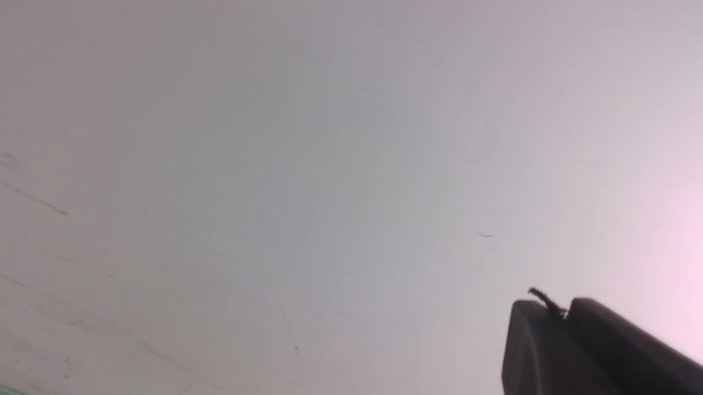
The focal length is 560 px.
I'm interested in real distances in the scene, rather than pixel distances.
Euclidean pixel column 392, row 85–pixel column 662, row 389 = 21.7 inches
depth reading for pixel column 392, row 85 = 24.3 inches
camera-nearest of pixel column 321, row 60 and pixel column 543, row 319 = Pixel column 543, row 319
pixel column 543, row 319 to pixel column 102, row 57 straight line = 23.4 inches
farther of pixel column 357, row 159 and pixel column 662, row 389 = Pixel column 357, row 159
